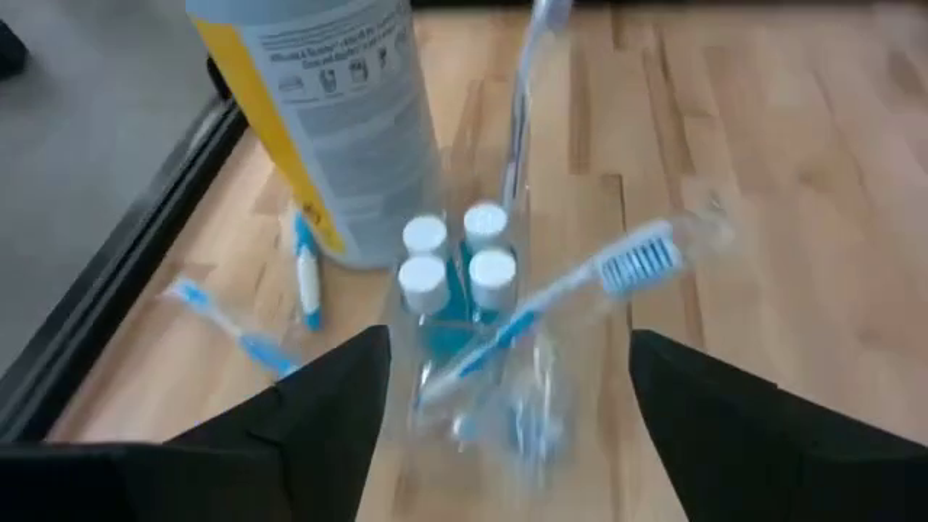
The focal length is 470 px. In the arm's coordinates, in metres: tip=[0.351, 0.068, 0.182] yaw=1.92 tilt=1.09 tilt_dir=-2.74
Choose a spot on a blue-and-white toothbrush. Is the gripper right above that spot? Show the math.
Blue-and-white toothbrush: at (263, 348)
Where the gripper would land: below the picture
Gap right in the picture ~ -0.160 m
Gap up in the picture ~ 0.106 m
Picture right, in the arm's axes = (cos(yaw), sin(yaw)) = (cos(1.92), sin(1.92)) = (-0.342, 0.940)
Picture up, in the arm's axes = (-sin(yaw), cos(yaw)) = (-0.940, -0.342)
Move = gap right * picture right + gap up * picture up = -0.160 * (-0.342, 0.940) + 0.106 * (-0.940, -0.342) = (-0.045, -0.187) m
New position = tip + move = (0.351, 0.068) + (-0.045, -0.187) = (0.306, -0.119) m
Length of the move = sqrt((-0.045)**2 + (-0.187)**2) = 0.192 m
Lined up (within 0.02 m)? 0.192 >= 0.02, so no
